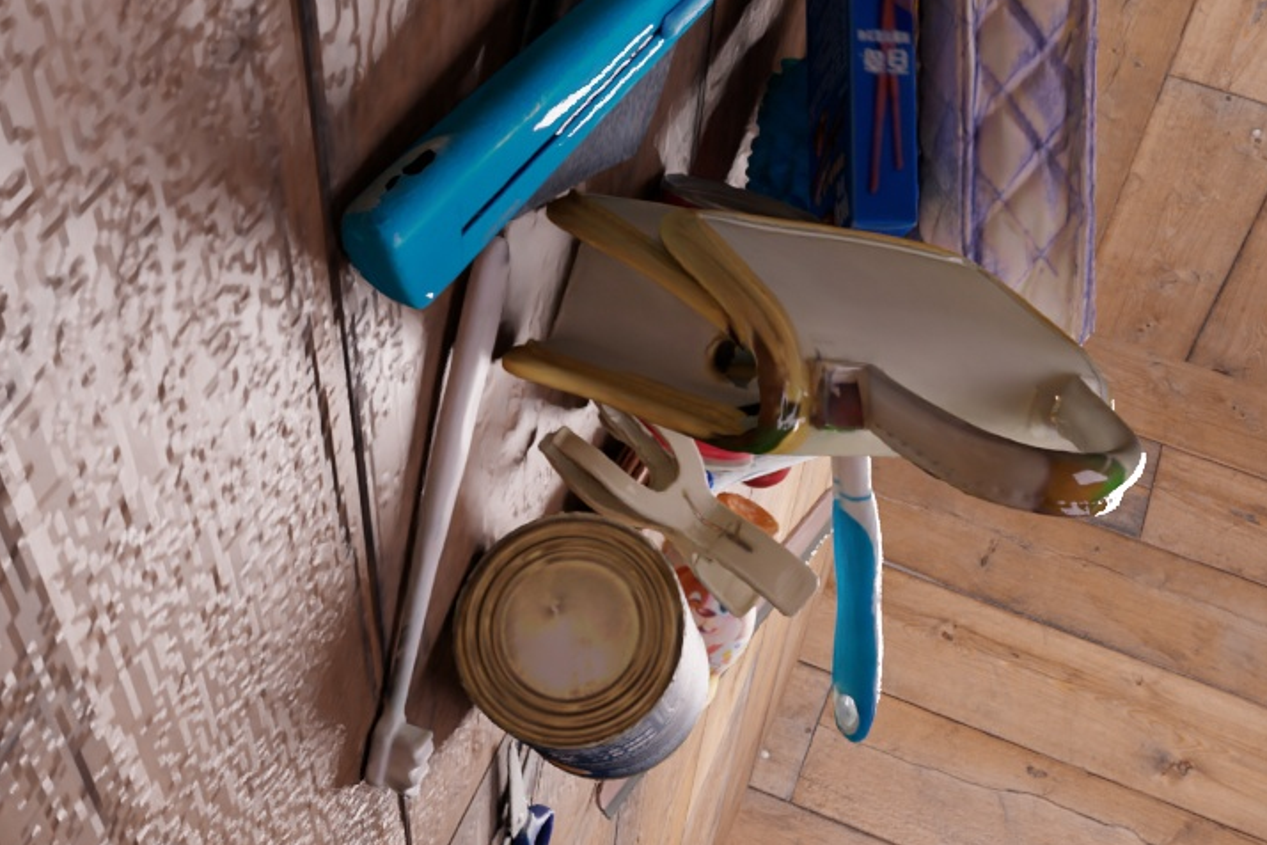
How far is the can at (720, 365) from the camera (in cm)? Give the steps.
Edge pixels: (563, 328), (867, 328)
True span parallel to the image plane ≈ 11.0 cm
Span in pixels = 867 − 563 = 304 px
Focal length ≈ 1630 px
Depth = focal length × true span / span in pixels = 1630 × 11.0 / 304 = 59.0 cm
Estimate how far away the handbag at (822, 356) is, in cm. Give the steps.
Edge pixels: (503, 355), (1133, 485)
True span parallel to the image plane ≈ 18.3 cm
Span in pixels = √((1133 − 503)² + (485 − 355)²) = 643 px
Depth = focal length × true span / span in pixels = 1630 × 18.3 / 643 = 46.4 cm
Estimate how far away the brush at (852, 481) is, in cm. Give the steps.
Edge pixels: (770, 79), (873, 723)
True span parallel to the image plane ≈ 29.8 cm
Span in pixels = √((873 − 770)² + (723 − 79)²) = 652 px
Depth = focal length × true span / span in pixels = 1630 × 29.8 / 652 = 74.5 cm
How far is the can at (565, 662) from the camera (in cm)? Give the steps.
Edge pixels: (580, 512), (580, 777)
True span parallel to the image plane ≈ 9.0 cm
Span in pixels = 777 − 512 = 265 px
Depth = focal length × true span / span in pixels = 1630 × 9.0 / 265 = 55.4 cm
